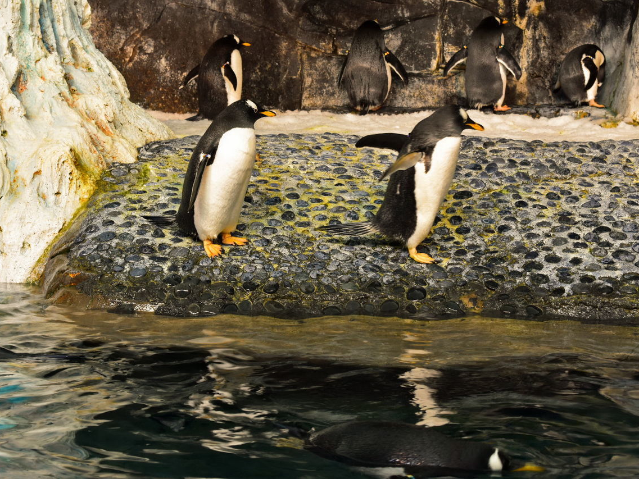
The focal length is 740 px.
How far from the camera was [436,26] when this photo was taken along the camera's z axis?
30.1 ft

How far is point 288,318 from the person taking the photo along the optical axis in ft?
13.7

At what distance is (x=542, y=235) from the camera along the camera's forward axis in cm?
499

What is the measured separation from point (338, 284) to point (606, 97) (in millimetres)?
5760

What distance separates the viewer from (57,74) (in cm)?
599

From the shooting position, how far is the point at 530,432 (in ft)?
7.58

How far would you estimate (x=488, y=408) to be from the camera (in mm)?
2536

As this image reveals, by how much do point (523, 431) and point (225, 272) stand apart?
259cm

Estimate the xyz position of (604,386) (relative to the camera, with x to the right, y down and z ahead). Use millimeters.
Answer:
(1080, 555, 2816)

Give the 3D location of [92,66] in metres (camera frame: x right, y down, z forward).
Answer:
(-1.98, -1.51, 6.48)

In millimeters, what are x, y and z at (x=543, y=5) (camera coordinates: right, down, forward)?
(2765, -2889, 9170)

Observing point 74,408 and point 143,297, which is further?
point 143,297

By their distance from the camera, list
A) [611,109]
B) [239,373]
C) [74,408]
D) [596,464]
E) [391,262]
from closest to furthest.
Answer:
[596,464] < [74,408] < [239,373] < [391,262] < [611,109]

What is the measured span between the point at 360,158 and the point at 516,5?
4178 mm

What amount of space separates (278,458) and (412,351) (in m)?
1.43

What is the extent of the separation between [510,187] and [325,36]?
4426 millimetres

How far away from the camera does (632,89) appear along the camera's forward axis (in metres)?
7.69

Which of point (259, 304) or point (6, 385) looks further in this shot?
point (259, 304)

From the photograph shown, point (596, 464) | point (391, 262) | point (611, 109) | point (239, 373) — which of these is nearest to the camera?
point (596, 464)

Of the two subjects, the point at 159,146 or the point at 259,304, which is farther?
the point at 159,146

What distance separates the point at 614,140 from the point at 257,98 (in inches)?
175

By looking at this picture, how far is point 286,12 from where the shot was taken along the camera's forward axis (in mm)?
9186

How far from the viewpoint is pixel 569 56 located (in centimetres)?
862
